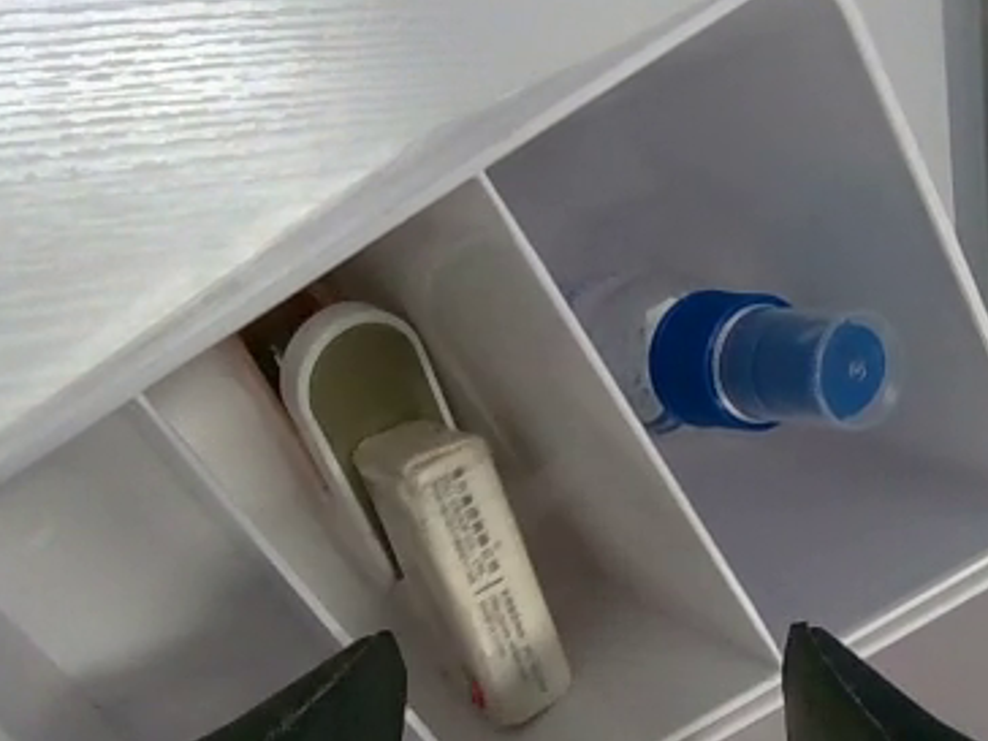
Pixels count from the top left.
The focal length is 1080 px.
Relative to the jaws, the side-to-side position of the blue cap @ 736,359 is 2.2 cm to the right.
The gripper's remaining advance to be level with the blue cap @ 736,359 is 4.3 cm.
